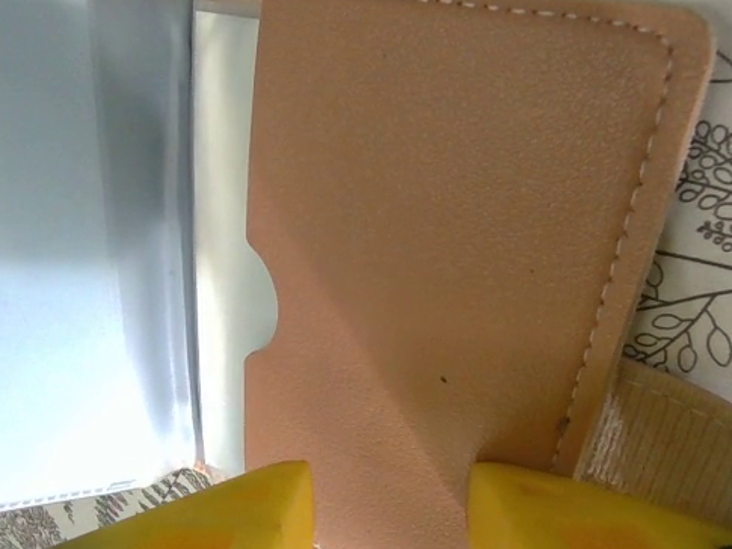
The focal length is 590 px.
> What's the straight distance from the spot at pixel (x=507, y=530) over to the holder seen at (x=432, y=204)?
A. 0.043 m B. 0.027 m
A. 0.043 m
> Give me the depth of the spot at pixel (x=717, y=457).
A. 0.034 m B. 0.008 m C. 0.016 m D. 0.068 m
D. 0.068 m
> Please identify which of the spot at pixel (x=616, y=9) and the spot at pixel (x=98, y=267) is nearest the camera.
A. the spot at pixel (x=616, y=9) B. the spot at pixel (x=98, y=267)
A. the spot at pixel (x=616, y=9)
